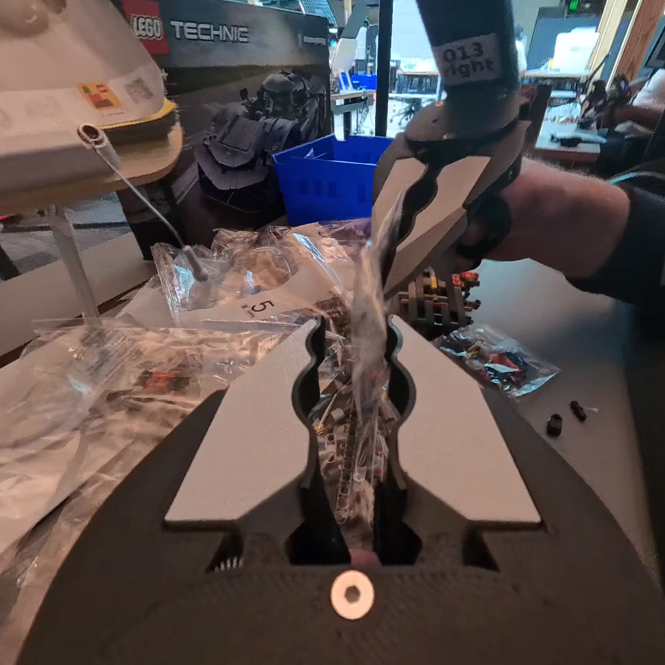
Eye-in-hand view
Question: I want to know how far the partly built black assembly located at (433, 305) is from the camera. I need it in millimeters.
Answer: 336 mm.

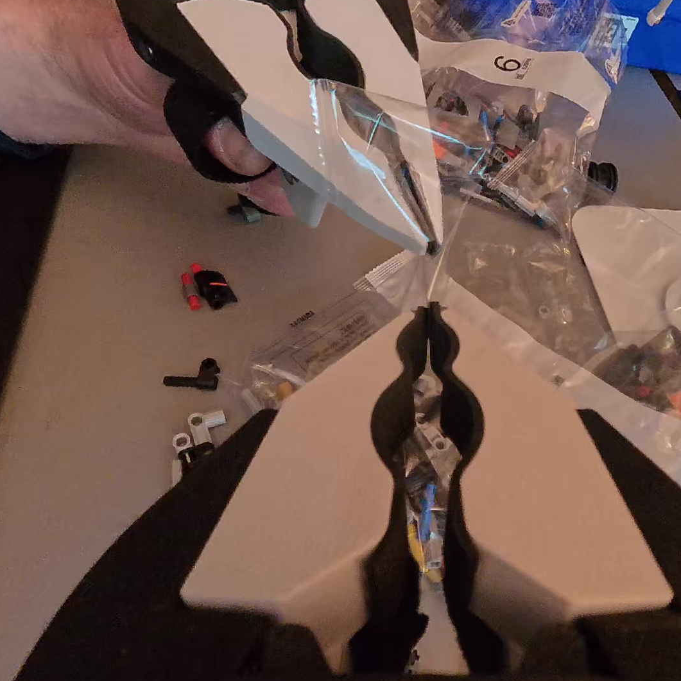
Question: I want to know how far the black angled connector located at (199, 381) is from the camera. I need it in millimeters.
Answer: 267 mm.

